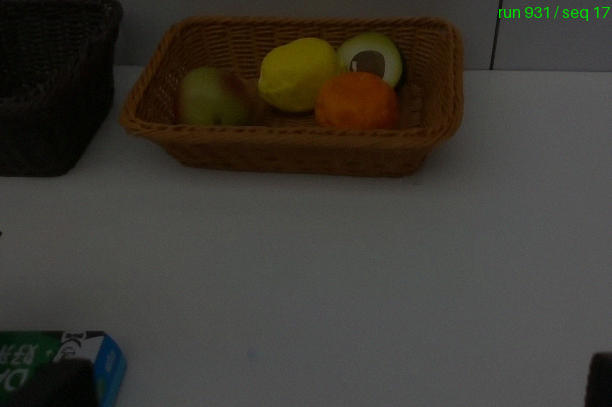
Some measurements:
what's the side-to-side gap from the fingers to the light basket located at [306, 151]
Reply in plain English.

I'd say 1.9 cm left.

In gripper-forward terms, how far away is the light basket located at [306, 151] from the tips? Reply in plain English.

Around 41.2 cm forward.

